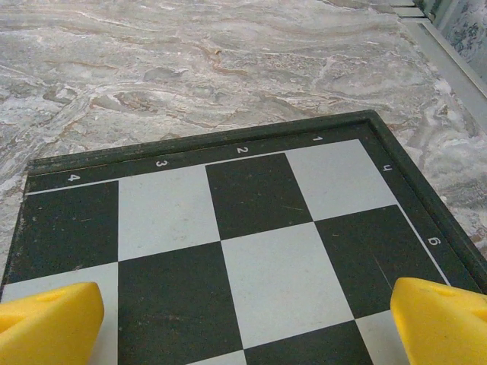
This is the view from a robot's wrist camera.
Query: In gripper-forward terms, how far away is the black-and-white checkered board located at (266, 258) from the tips (metres)? A rough figure will do. Answer in JSON.
Result: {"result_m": 0.02}
